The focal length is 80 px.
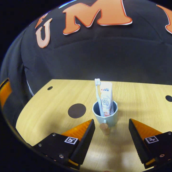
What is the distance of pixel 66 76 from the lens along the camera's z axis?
63.2 cm

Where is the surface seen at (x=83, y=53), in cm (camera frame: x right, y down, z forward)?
(-2.7, -20.3, 40.3)

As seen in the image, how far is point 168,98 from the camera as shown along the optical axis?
21.0 cm

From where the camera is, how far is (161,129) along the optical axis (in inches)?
4.84

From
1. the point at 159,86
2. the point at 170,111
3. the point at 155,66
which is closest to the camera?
the point at 170,111

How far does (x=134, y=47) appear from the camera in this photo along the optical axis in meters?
0.250

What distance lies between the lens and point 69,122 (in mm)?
291

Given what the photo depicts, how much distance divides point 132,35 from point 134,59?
0.137 m

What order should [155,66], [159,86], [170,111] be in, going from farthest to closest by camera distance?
[159,86]
[155,66]
[170,111]

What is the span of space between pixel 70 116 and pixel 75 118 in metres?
0.034

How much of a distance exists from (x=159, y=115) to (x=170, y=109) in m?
0.083

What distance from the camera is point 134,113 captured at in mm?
238

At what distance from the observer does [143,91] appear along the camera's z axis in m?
0.316

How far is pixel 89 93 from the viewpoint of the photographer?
0.425 metres

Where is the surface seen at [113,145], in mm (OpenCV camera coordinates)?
(65, 213, 160)

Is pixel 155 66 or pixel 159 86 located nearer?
pixel 155 66

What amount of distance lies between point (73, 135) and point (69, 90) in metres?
0.429

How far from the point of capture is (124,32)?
21.8cm

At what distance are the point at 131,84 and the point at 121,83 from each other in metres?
0.062

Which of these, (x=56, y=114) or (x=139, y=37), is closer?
(x=139, y=37)

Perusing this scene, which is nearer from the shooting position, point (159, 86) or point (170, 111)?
point (170, 111)

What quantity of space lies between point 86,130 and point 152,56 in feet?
1.326

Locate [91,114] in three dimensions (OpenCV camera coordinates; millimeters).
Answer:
(18, 132, 303)
